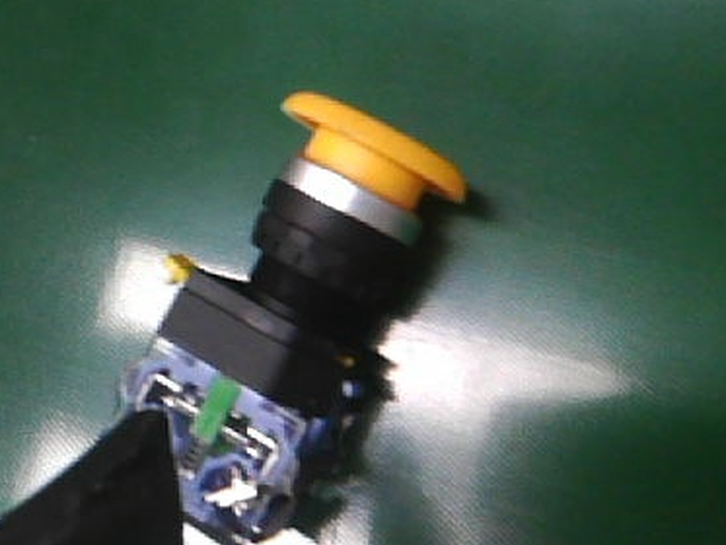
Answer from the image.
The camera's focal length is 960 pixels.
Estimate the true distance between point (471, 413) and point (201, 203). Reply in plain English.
Roughly 74 millimeters.
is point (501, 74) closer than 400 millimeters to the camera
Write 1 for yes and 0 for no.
1
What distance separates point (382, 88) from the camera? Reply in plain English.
The depth is 207 millimeters.
